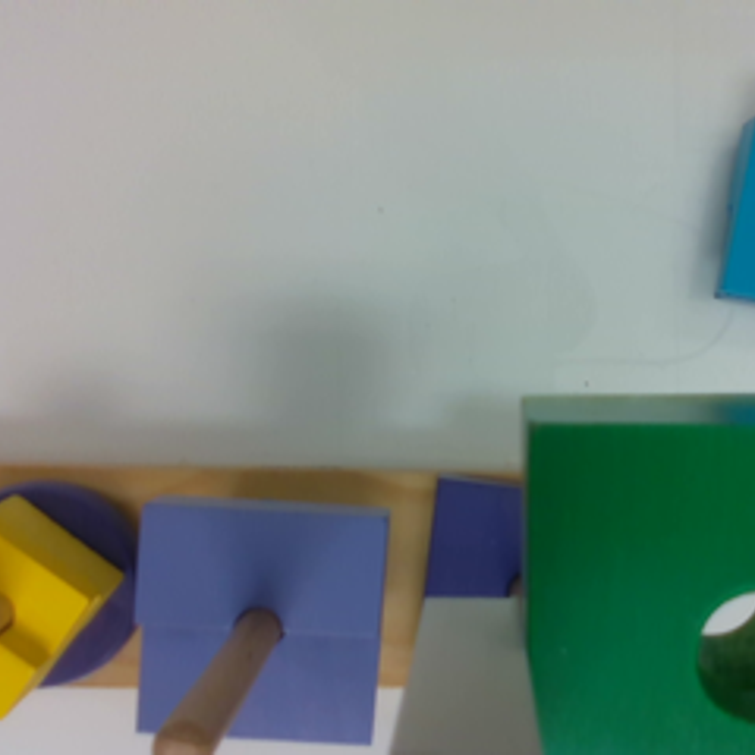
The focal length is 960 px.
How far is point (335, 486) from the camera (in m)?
0.387
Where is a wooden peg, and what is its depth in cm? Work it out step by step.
Pixel: (202, 718)
Endpoints: (202, 675), (241, 703)
Span in the image = √((241 − 202)² + (703 − 675)²) = 48 px
Physical span ≈ 1.2 cm
Depth = focal length × physical span / span in the image = 960 × 1.2 / 48 = 24.0 cm
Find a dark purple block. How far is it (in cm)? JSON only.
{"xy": [476, 539], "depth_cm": 37.1}
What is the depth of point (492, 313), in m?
0.405
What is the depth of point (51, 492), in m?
0.357
